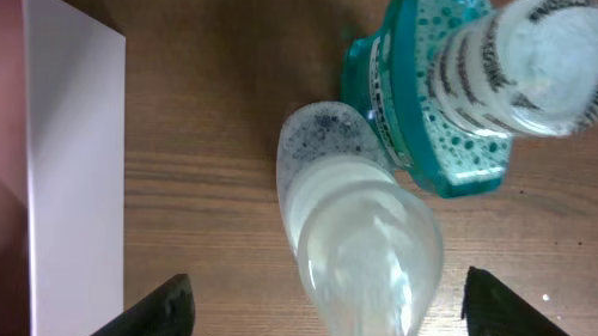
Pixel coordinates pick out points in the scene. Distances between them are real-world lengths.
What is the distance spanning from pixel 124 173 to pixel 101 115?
4.9cm

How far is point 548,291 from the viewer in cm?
26.9

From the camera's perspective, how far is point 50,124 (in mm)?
167

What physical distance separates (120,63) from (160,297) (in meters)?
0.19

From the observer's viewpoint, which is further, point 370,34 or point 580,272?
point 580,272

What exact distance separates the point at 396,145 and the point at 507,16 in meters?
0.07

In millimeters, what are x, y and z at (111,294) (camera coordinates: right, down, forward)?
(-112, 76, 240)

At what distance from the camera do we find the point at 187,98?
9.68 inches

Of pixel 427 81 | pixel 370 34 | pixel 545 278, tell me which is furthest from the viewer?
pixel 545 278

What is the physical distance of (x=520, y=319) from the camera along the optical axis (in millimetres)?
68

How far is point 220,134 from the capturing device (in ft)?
0.82

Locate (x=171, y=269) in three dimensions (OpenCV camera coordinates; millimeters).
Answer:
(-82, 66, 258)

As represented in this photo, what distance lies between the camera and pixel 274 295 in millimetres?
262

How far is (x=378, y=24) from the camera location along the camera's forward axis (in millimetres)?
245

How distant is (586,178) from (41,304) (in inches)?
12.81

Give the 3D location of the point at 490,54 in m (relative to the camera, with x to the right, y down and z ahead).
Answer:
(0.040, -0.023, 0.077)

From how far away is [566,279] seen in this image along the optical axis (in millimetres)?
268

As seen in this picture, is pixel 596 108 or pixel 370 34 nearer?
pixel 596 108

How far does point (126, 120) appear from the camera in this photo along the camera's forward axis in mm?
246

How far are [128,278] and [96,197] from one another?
0.238ft

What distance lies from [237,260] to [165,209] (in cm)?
5.6

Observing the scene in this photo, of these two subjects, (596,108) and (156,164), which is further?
(156,164)

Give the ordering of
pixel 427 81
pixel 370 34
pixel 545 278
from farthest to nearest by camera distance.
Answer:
pixel 545 278 > pixel 370 34 > pixel 427 81
